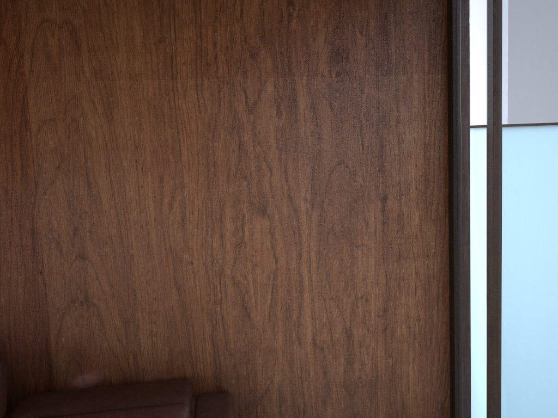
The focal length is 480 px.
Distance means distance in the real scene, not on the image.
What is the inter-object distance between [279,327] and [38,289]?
3.19 feet

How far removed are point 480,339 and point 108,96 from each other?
5.71 feet

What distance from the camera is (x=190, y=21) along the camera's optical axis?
1872 millimetres

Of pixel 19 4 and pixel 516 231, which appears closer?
pixel 516 231

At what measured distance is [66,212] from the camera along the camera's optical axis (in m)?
1.88

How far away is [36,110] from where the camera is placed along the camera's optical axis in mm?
1829

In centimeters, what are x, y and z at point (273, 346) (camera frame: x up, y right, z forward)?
(-57, -6, 204)

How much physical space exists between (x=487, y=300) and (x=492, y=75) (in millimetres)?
837

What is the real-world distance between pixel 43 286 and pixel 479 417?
1.82 m

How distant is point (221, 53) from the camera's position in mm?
1899

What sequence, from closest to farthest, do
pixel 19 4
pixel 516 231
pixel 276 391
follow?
pixel 516 231 < pixel 19 4 < pixel 276 391

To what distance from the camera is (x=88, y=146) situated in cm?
187

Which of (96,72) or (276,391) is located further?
(276,391)

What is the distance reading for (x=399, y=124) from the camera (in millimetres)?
2023

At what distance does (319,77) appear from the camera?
1.96 meters

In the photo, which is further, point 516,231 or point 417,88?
point 417,88

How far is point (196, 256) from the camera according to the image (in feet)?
6.44

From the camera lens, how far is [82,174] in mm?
1873

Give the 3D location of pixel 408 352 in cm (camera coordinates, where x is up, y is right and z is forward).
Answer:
(-62, 54, 213)

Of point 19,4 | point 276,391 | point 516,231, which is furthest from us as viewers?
point 276,391

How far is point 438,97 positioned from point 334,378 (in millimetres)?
1284

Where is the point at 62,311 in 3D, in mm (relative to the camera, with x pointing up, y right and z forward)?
(-396, -887, 1913)

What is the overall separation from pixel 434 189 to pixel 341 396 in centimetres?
99
